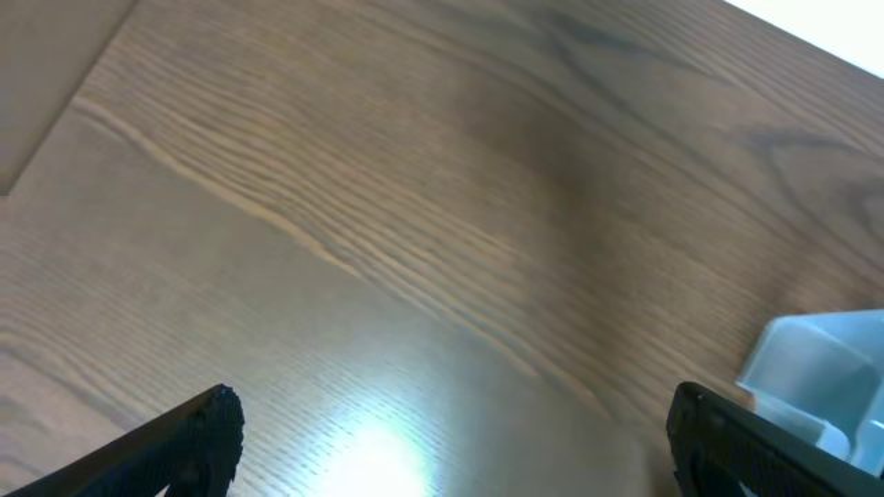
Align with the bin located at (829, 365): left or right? right
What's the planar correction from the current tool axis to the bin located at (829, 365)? 11.4 inches to the right / 6.0 inches down
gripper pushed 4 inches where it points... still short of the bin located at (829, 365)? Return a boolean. true
